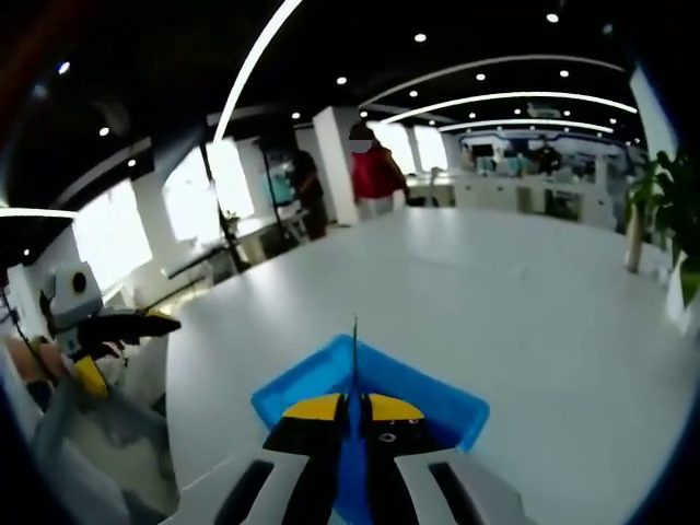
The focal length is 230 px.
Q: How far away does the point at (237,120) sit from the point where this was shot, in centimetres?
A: about 296.1 cm
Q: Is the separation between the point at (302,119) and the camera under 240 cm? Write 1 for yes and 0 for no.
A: 0
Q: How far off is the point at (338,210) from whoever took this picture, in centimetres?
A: about 419.9 cm
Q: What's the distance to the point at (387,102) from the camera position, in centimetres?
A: about 355.8 cm
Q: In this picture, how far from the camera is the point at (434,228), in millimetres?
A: about 747 mm
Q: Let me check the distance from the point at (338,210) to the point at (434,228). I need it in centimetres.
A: about 367.3 cm
